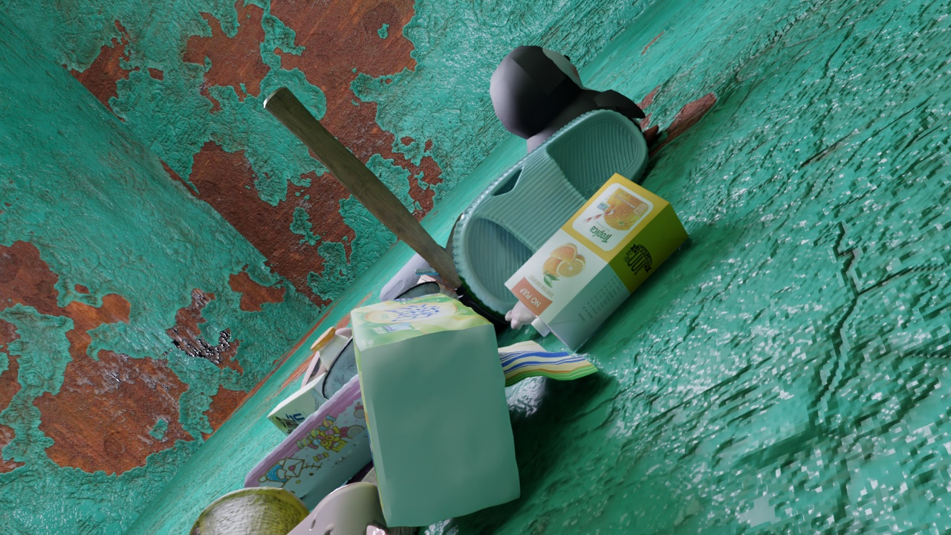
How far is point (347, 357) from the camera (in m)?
0.658
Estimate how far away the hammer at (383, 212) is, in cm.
64.9
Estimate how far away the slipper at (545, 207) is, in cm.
64.5
